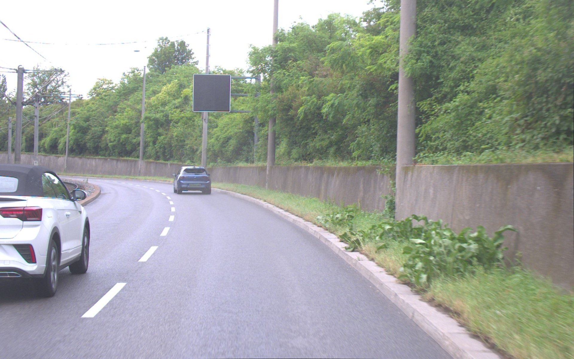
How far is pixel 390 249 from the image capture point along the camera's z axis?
15.4m

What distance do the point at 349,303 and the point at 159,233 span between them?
11.3 m

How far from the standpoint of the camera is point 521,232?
39.3ft

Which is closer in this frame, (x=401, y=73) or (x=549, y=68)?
(x=549, y=68)

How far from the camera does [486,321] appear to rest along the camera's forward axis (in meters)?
8.64

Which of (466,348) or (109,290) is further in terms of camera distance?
(109,290)

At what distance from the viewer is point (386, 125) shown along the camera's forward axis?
28624mm

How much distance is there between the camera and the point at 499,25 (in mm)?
20618

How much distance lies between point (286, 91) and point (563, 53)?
34107 millimetres

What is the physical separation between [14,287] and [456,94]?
1239 centimetres

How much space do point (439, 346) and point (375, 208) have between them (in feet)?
50.4

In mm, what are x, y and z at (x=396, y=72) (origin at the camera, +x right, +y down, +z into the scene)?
(2546, -2339, 23376)

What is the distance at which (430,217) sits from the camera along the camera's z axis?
15736mm

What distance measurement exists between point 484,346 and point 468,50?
41.7ft

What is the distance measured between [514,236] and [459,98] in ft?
28.0

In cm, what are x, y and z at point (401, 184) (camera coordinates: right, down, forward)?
(243, 18, 2131)

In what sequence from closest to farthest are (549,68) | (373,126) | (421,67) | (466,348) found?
(466,348) < (549,68) < (421,67) < (373,126)

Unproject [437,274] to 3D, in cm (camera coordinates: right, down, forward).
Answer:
(167, 108, 1122)

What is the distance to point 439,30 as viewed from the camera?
2072 centimetres

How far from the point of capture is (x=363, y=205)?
25.8 meters

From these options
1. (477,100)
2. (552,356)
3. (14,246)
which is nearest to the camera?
(552,356)

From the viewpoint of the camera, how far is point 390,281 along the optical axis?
12.6 meters

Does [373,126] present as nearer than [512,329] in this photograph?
No
